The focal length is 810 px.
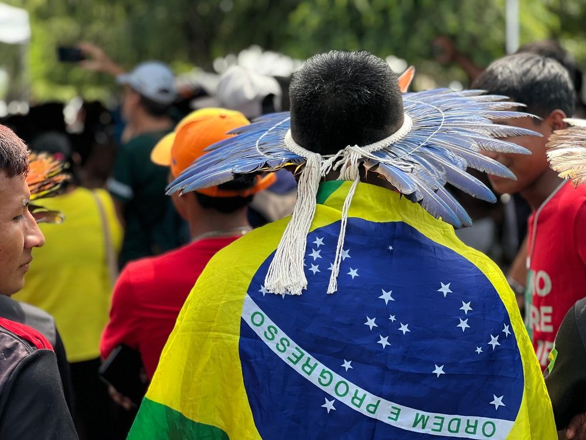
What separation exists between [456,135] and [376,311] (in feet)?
1.50

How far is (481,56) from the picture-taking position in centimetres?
730

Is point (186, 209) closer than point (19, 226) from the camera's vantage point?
No

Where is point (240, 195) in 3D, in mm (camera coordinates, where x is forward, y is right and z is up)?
(2705, -176, 82)

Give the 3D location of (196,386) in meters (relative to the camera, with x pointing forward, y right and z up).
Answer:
(1.70, -0.20, -0.35)

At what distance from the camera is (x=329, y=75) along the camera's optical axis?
1.80m

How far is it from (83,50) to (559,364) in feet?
21.3

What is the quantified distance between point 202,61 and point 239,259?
839 centimetres

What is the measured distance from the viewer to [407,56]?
23.7 ft

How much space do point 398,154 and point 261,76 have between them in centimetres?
306

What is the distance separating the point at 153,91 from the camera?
596cm

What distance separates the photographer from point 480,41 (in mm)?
7262

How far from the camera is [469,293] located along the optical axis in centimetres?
169

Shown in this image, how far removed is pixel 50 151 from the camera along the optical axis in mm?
4305

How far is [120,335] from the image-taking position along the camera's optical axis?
270 centimetres

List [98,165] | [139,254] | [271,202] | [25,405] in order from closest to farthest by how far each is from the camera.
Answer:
[25,405], [271,202], [139,254], [98,165]

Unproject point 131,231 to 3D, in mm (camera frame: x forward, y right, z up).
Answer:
(5289, -1059, -75)

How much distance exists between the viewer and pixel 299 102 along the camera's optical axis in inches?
71.3

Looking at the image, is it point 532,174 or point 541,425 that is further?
point 532,174

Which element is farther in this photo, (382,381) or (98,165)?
(98,165)

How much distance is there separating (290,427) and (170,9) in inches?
308

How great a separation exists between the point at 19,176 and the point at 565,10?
9.19 metres

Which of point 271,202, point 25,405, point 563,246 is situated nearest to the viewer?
point 25,405
